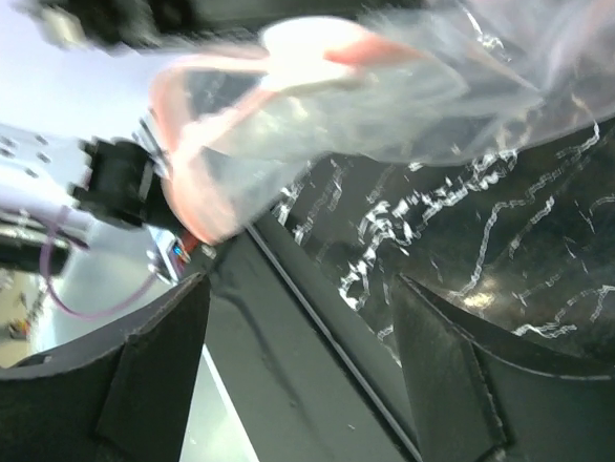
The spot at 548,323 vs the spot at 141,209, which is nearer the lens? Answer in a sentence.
Comparing how far the spot at 548,323 and the spot at 141,209 are from the camera, the nearer is the spot at 548,323.

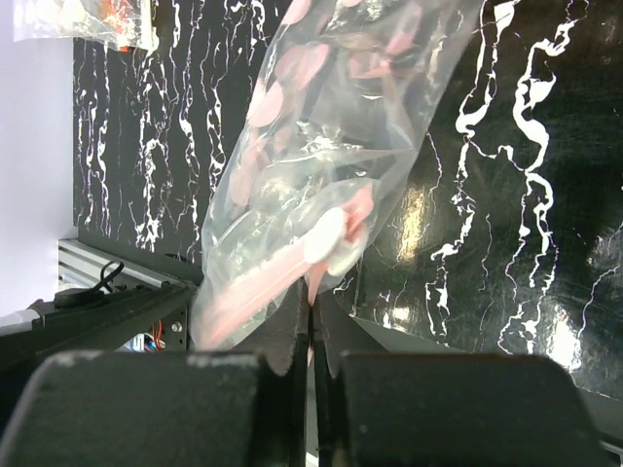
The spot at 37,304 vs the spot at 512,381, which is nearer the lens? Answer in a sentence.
Comparing how far the spot at 37,304 and the spot at 512,381 are from the camera, the nearer is the spot at 512,381.

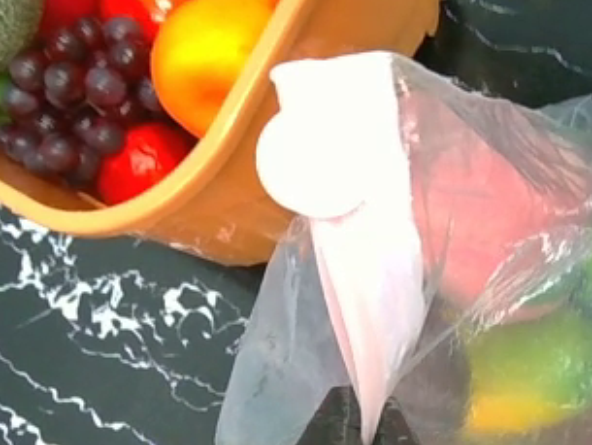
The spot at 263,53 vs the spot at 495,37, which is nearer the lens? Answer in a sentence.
Comparing how far the spot at 263,53 and the spot at 495,37 are from the camera, the nearer is the spot at 263,53.

